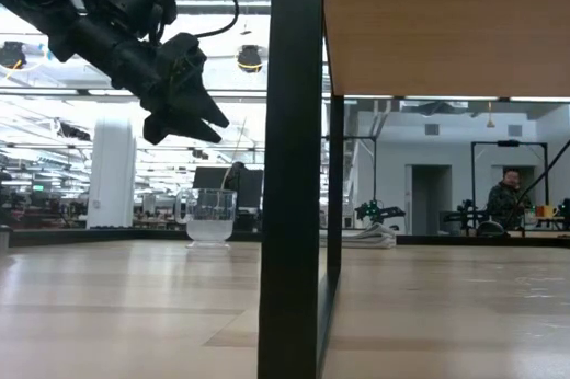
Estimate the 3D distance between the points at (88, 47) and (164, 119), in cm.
11.5
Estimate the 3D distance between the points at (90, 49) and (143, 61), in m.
0.059
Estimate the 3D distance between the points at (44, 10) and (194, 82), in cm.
17.4
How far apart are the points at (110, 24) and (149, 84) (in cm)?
9.1
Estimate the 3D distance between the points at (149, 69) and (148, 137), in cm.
11.1
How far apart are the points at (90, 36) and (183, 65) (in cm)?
11.1
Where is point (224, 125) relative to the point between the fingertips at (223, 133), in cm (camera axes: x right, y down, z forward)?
0.8, -0.7, -2.1
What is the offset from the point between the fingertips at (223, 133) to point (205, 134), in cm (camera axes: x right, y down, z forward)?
-2.7, 0.0, 0.7
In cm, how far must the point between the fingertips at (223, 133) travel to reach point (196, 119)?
4.8
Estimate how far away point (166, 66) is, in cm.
38.9
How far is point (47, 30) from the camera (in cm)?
44.3
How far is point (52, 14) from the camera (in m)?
0.415
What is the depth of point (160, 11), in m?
0.472
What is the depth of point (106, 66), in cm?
43.7
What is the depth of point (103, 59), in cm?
43.3
